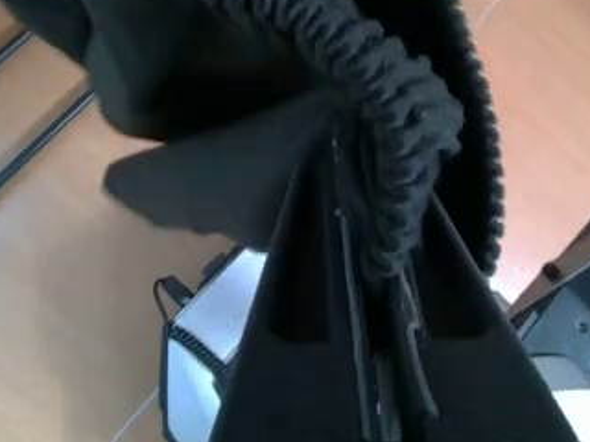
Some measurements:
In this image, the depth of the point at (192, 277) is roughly 1175 millimetres.
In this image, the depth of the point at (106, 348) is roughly 1137 millimetres.
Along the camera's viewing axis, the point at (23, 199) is 1130 millimetres out.
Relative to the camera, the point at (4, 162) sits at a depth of 1124 millimetres.
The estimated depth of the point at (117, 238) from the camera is 1160 millimetres.
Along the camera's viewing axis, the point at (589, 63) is 1393 millimetres out.
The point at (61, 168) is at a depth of 1150 millimetres.
